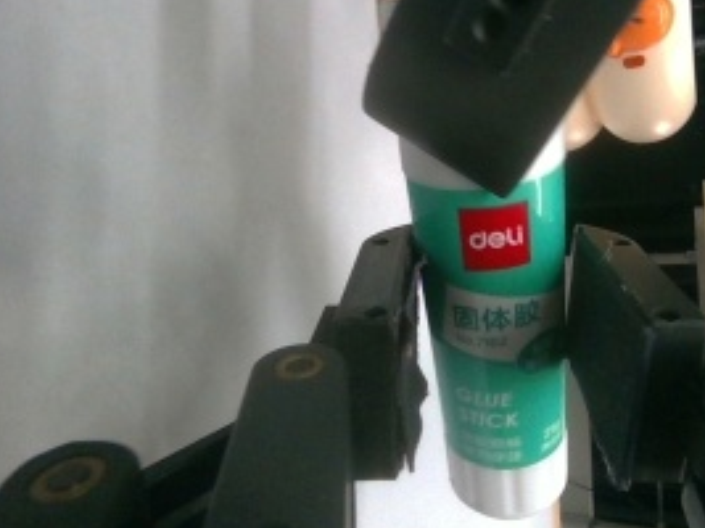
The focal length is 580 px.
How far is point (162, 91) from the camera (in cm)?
11.8
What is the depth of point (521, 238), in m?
0.091
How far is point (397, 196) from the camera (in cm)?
20.8
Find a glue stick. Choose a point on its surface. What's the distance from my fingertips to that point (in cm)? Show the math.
Where the fingertips would meet: pixel (482, 278), depth ≈ 11.2 cm
Glue stick: pixel (489, 238), depth ≈ 8.9 cm
Ahead = object depth - fingertip depth = 8.9 - 11.2 = -2.3 cm
Right of the fingertips ≈ -0.1 cm
Down from the fingertips ≈ -0.7 cm
Straight-line distance = √(ahead² + right² + down²) = √((-2.3)² + (-0.1)² + (-0.7)²) = 2.4 cm
